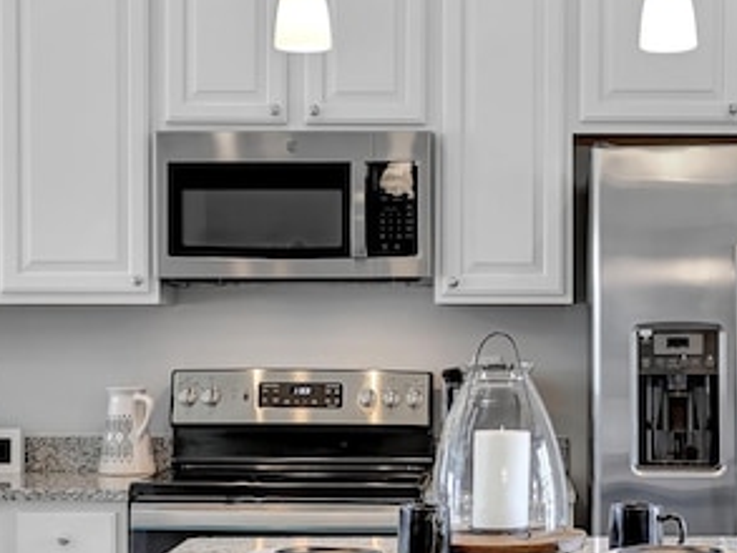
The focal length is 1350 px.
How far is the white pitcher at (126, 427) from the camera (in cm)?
373.8
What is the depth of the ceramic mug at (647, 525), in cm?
228.9
